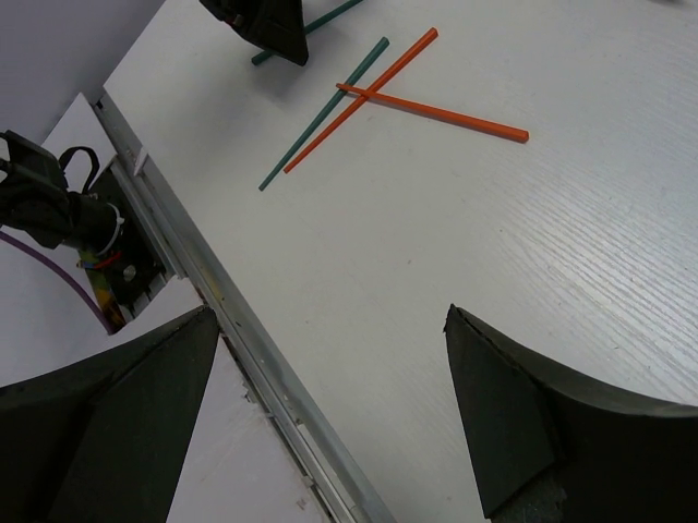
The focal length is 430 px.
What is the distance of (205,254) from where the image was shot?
0.459m

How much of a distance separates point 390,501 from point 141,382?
257 mm

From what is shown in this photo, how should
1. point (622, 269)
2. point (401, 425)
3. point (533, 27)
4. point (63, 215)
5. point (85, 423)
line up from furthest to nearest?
point (63, 215)
point (533, 27)
point (401, 425)
point (622, 269)
point (85, 423)

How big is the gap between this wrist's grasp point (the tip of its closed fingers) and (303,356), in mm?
222

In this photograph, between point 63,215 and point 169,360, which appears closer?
point 169,360

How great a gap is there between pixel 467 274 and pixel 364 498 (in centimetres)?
18.2

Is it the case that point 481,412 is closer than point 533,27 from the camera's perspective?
Yes

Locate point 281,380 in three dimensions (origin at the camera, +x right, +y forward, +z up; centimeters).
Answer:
(-5.9, 37.3, -9.9)

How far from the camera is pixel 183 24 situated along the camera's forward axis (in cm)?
58.5

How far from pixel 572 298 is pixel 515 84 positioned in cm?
17.3

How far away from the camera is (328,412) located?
1.106 feet

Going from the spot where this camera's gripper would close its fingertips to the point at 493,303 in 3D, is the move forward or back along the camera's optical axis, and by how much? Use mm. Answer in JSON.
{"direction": "forward", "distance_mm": 149}

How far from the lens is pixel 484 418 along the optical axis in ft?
0.356

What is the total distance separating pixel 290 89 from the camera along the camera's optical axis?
449mm

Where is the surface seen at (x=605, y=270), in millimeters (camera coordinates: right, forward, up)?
(164, 270, -2)

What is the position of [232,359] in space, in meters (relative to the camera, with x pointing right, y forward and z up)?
(-0.107, 0.392, -0.084)

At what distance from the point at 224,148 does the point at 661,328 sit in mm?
431

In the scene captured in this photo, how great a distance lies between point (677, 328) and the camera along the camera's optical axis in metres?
0.246

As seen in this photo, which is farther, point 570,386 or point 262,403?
point 262,403

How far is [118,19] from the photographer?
63.6cm

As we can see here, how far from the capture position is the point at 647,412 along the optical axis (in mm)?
59

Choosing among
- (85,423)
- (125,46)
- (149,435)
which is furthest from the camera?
(125,46)

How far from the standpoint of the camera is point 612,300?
0.265m

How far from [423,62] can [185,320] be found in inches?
13.44

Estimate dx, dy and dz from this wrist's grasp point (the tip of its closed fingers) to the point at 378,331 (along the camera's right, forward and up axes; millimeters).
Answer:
(29, 185, -33)

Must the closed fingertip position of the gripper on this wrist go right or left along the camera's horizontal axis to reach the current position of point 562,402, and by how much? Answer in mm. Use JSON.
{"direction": "right", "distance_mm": 42}

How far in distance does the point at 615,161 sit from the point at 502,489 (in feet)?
0.873
